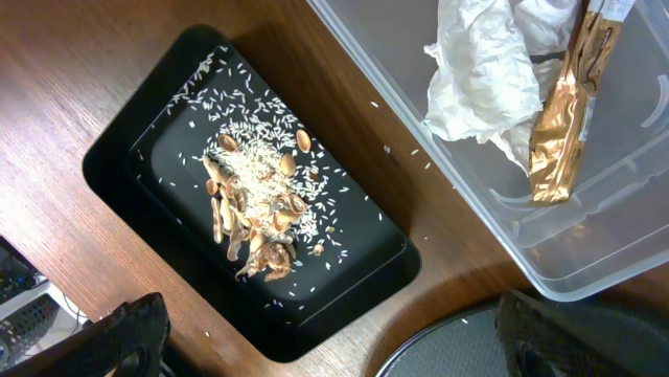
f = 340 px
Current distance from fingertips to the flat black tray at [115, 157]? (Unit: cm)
31.8 cm
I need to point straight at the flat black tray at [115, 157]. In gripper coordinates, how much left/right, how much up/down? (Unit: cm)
Left: 21.2 cm and down: 4.3 cm
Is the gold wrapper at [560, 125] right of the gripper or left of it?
Right
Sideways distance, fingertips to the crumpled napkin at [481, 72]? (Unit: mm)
Right: 100 mm
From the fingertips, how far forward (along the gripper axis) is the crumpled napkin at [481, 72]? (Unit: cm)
17.1 cm
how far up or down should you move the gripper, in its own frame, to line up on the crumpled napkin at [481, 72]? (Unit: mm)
Up: 42 mm
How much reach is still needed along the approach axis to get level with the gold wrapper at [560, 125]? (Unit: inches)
6.5 in
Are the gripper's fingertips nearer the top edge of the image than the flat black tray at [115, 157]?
No
